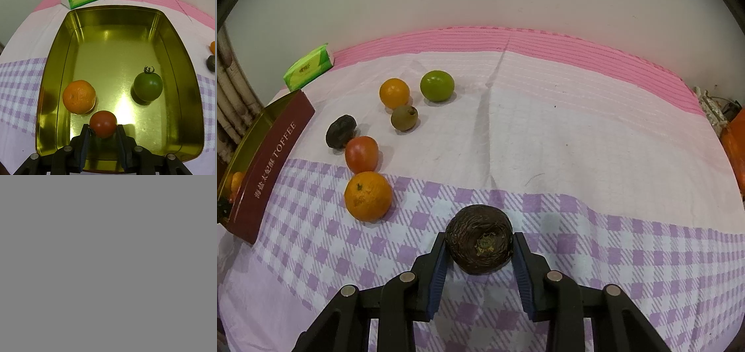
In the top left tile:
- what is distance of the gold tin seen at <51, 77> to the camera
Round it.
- 5 in.
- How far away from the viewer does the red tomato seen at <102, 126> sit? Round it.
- 4 in.
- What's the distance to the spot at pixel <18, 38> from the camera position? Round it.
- 9 in.
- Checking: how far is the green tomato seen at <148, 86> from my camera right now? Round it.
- 5 in.
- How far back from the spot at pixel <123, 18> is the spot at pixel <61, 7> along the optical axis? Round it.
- 3 in.
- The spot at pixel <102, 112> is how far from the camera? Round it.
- 4 in.
